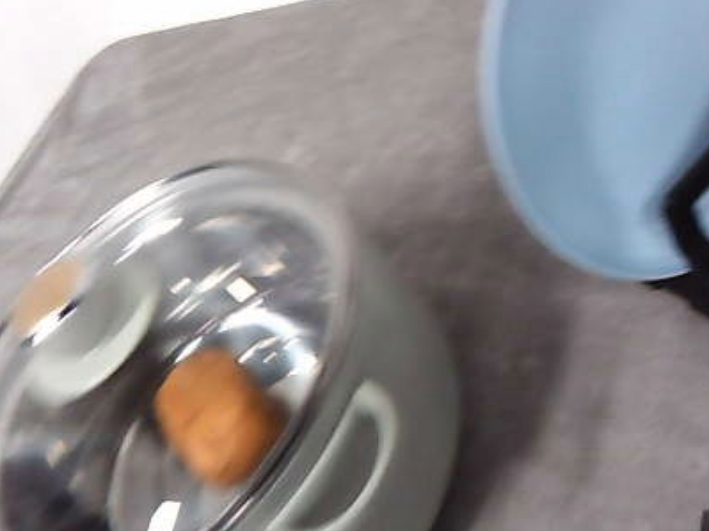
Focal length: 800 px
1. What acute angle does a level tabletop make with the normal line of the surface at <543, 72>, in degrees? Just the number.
10
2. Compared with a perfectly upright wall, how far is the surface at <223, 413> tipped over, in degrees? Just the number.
74
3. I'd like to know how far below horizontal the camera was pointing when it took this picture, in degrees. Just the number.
40
